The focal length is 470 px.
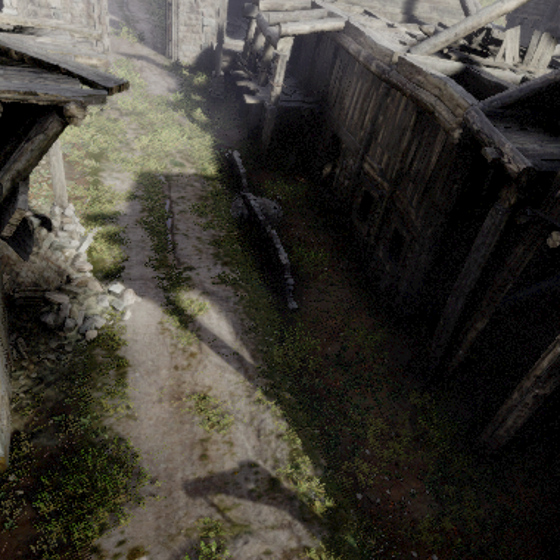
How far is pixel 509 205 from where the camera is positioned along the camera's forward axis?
10085 mm

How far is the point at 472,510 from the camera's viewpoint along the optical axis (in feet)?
30.3

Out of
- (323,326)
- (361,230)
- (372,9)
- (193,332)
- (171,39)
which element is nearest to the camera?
(193,332)

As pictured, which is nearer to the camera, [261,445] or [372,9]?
[261,445]

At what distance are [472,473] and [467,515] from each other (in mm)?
1150

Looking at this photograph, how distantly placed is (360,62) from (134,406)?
13549 millimetres

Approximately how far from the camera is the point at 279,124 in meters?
24.5

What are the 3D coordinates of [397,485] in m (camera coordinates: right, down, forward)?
(2.51, 4.42, 9.53)

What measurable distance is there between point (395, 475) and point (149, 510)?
5110 mm

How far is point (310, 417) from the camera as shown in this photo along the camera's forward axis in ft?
34.6

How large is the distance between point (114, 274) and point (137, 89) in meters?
14.3

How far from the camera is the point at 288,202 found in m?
18.7

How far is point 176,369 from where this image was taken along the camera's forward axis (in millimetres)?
11012

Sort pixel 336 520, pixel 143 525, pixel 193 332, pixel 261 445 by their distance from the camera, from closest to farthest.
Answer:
pixel 143 525 < pixel 336 520 < pixel 261 445 < pixel 193 332

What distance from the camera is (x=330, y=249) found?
54.3 feet

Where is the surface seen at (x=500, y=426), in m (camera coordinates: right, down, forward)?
(4.89, 3.28, 9.95)

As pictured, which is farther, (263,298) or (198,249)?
(198,249)

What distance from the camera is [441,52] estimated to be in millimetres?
16452

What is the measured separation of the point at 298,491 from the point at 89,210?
11382mm

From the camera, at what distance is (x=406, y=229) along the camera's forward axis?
1356cm

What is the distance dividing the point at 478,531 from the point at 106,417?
8044 mm

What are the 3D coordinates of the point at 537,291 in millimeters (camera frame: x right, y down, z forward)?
(5998, 310, 10853)

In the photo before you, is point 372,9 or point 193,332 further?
point 372,9
